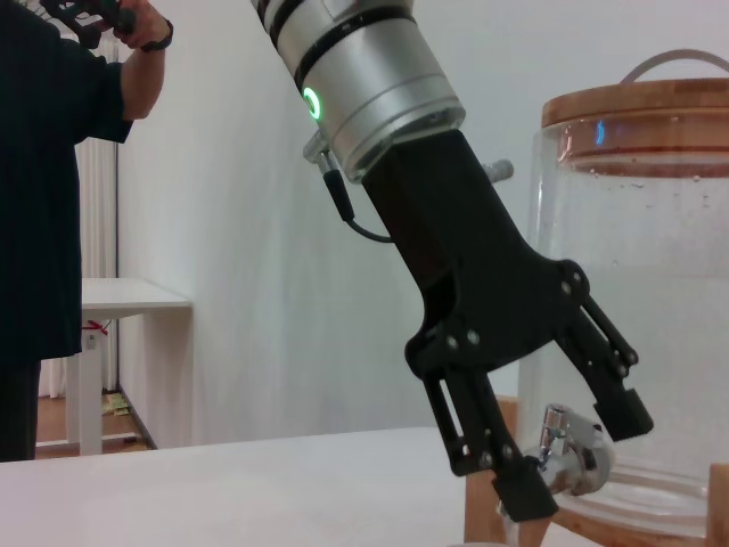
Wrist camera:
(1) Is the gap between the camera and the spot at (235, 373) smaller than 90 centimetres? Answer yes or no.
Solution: no
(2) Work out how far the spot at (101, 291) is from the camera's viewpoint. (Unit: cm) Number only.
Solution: 188.9
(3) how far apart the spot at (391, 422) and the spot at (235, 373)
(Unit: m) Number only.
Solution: 0.615
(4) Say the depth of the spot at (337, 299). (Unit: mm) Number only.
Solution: 1049
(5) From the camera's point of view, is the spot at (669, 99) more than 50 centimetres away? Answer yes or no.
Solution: no
